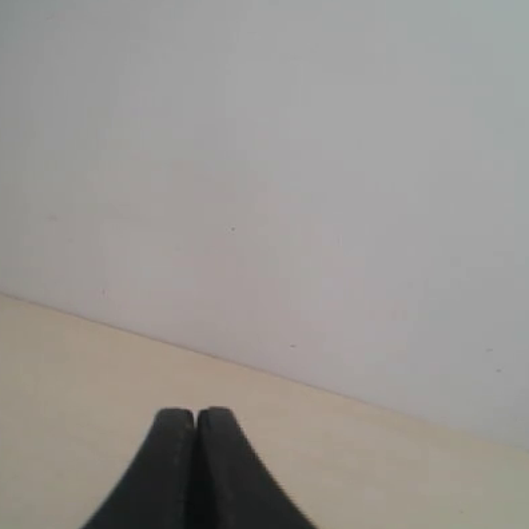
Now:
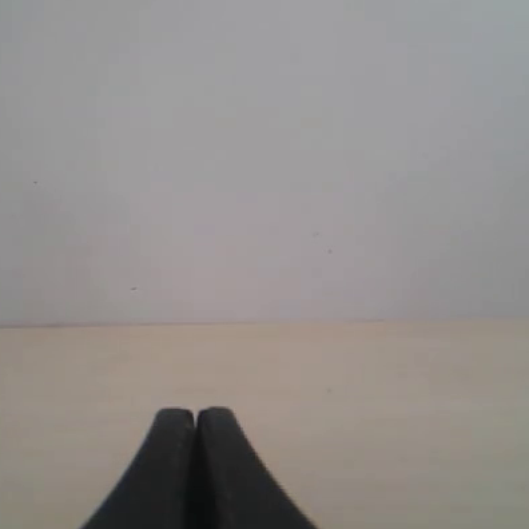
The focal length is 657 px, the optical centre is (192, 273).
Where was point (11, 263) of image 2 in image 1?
[194, 292]
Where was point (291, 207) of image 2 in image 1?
[471, 319]
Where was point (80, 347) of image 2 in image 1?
[234, 386]
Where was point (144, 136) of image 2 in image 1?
[347, 217]
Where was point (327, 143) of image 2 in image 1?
[527, 270]
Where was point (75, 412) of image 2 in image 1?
hidden
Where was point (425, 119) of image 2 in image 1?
out of view
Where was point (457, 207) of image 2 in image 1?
out of view
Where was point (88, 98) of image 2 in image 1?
[306, 171]
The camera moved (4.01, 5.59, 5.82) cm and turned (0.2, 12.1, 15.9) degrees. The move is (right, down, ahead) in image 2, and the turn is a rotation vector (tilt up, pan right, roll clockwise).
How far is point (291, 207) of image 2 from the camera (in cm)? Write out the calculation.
In image 1: (471, 319)
Lens distortion: small
Corrected for the turn = (471, 319) rotated by (-0.2, -12.1, -15.9) degrees = (322, 263)
Disparity in y = 263 - 207 = 56 px
Pixels from centre = 263 - 273 = -10 px
Depth = (focal length × move down - pixels from centre × move ahead) / disparity = (657 × 5.59 - (-10) × 5.82) / 56 = (3672.63 - (-58.2)) / 56 = 3730.83 / 56 = 66.6 cm
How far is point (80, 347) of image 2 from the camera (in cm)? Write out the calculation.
In image 1: (234, 386)
Lens distortion: small
Corrected for the turn = (234, 386) rotated by (-0.2, -12.1, -15.9) degrees = (126, 392)
Disparity in x = 126 - 80 = 46 px
Pixels from centre = 126 - 192 = -66 px
Depth = (focal length × move right - pixels from centre × move ahead) / disparity = (657 × 4.01 - (-66) × 5.82) / 46 = (2634.57 - (-384.12)) / 46 = 3018.69 / 46 = 65.6 cm
